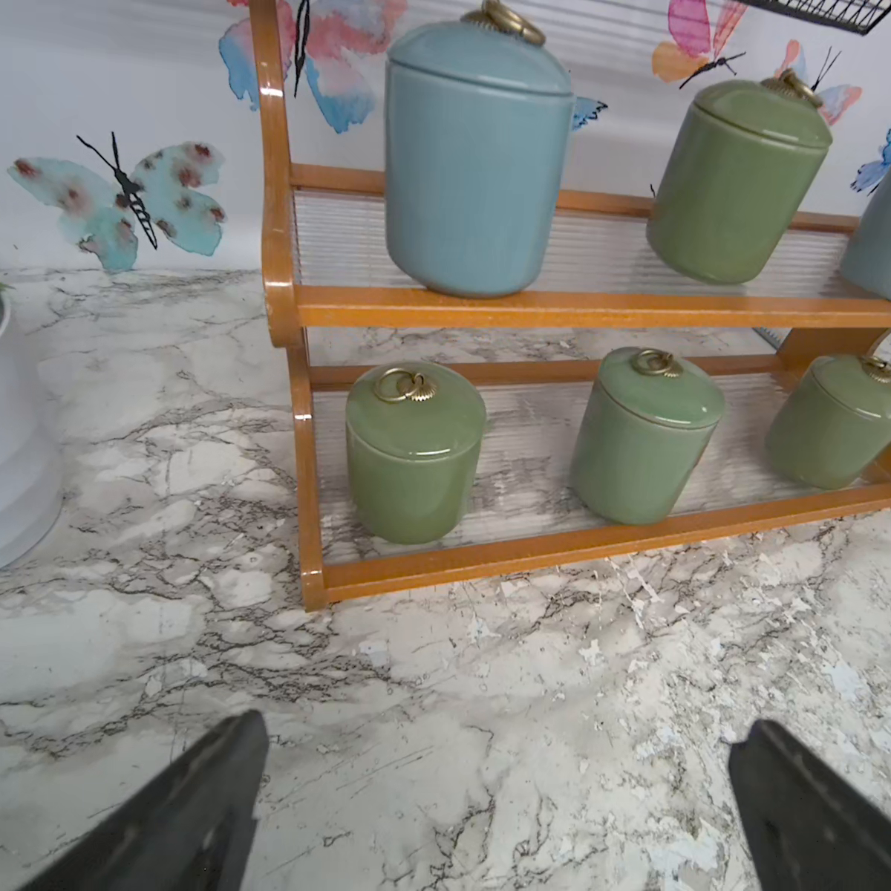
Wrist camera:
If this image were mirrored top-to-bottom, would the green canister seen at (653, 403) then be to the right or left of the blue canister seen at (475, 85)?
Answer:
right
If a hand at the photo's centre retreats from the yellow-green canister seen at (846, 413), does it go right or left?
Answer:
left
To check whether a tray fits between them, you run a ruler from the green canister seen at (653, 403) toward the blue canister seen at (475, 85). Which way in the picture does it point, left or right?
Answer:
left
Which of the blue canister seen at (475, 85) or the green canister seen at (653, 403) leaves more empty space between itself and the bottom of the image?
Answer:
the blue canister
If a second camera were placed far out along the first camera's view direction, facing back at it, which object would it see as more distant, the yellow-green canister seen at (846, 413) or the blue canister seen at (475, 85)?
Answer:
the blue canister
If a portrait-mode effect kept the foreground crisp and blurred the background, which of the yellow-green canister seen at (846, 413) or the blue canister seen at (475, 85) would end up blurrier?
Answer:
the yellow-green canister
